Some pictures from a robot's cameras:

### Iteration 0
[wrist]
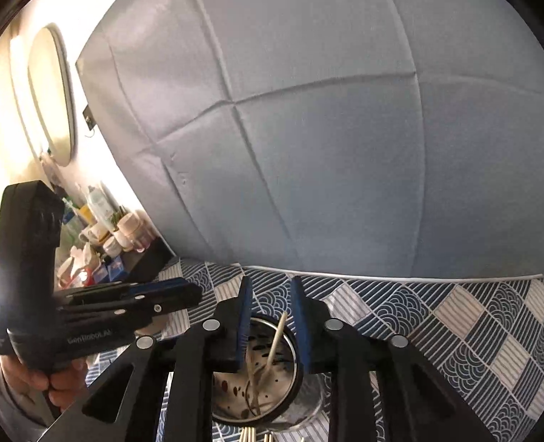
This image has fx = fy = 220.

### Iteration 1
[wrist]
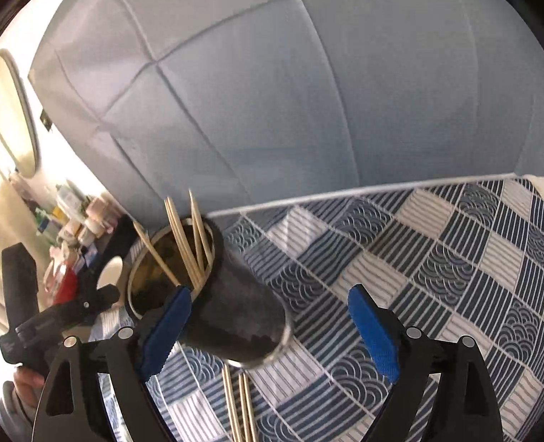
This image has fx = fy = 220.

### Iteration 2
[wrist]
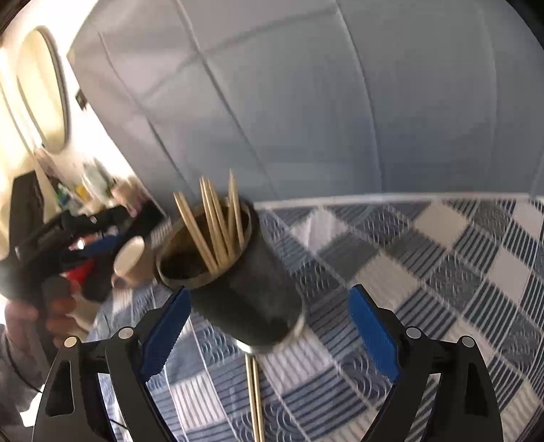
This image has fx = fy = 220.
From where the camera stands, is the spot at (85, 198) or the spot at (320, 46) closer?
the spot at (320, 46)
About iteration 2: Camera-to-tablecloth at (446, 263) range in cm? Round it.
22 centimeters
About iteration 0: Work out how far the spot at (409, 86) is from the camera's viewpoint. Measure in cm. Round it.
15 centimeters
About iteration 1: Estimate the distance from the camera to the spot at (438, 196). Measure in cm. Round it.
27 centimeters
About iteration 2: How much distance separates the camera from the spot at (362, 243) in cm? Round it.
30 centimeters
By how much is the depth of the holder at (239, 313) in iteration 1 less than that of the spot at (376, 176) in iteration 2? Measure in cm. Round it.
16 centimeters
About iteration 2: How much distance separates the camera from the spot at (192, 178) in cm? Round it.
45 centimeters
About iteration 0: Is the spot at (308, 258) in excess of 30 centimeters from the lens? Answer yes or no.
yes
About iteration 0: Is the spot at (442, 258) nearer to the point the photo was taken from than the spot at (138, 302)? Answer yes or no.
no
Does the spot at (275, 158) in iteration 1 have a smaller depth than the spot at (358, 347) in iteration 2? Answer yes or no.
no
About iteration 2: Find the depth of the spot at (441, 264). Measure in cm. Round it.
23 centimeters
